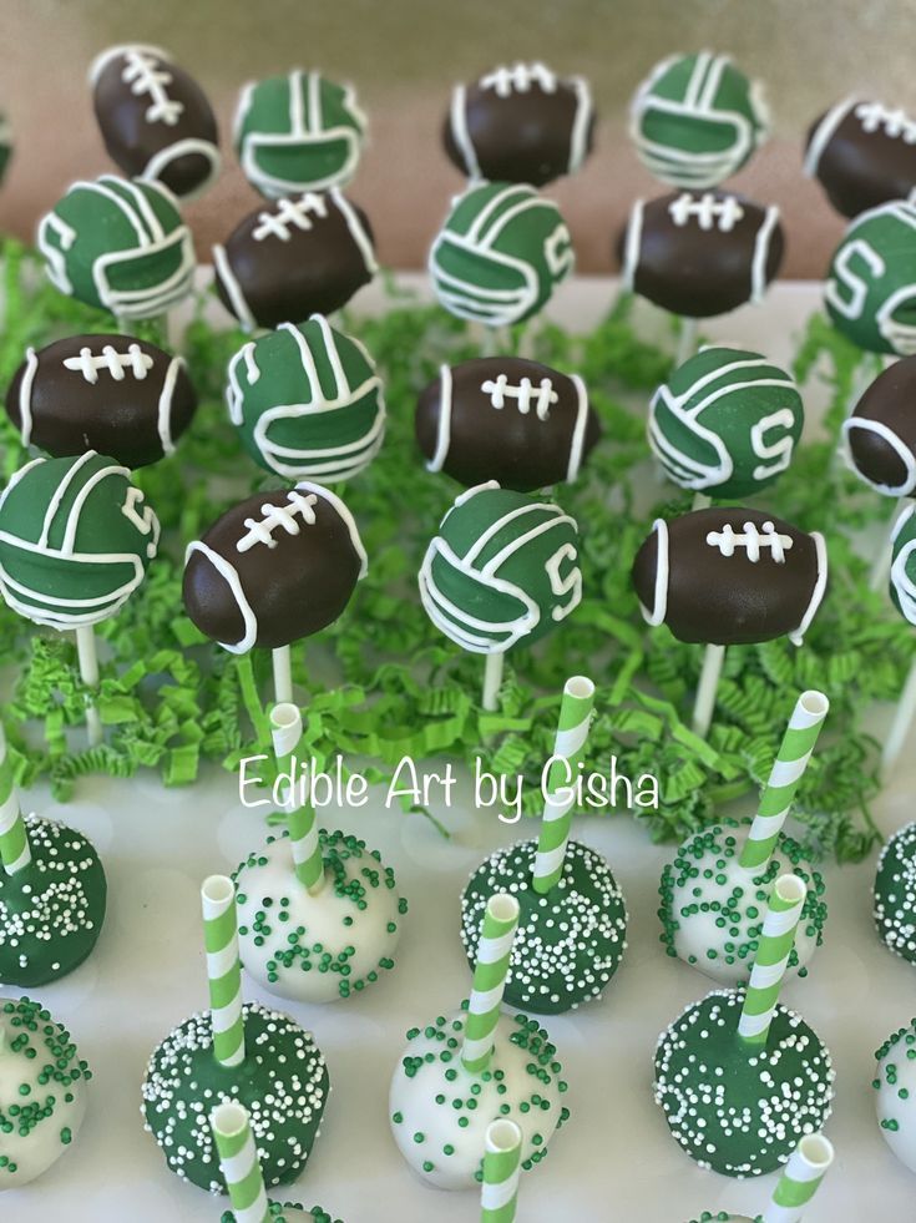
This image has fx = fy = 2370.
**Question:** Tell me how wide the green volleyball cake pop seen at (307, 402) is. Measure in cm. No need to be exact.
**Answer:** 4 cm

**Question:** Quick one: depth of the green and white striped paper straw seen at (561, 778) in cm? No need to be exact.
**Answer:** 54 cm

**Question:** Tell me how far into the scene the green volleyball cake pop seen at (307, 402) sits, measured from the camera. Measure in cm. No need to be exact.
**Answer:** 59 cm

